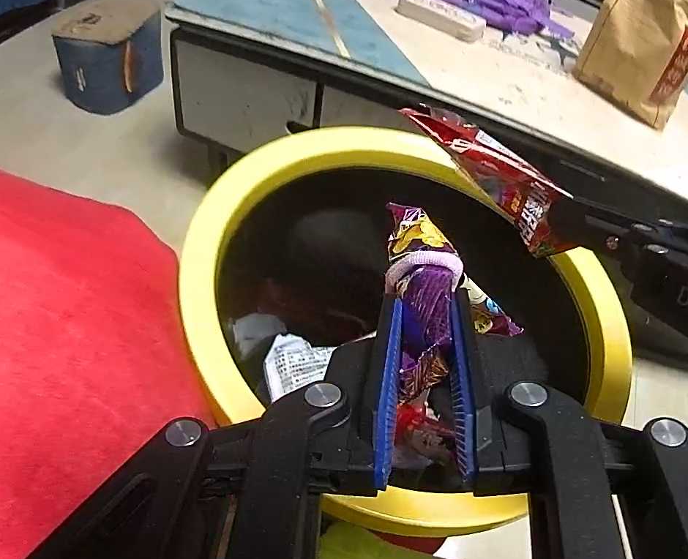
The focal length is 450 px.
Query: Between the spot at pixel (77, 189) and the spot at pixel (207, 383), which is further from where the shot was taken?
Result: spot at pixel (77, 189)
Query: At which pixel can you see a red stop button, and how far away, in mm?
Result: No red stop button in this image
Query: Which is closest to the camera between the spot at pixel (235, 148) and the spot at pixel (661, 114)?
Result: spot at pixel (661, 114)
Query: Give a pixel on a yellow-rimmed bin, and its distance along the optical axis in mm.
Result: (596, 279), 277 millimeters
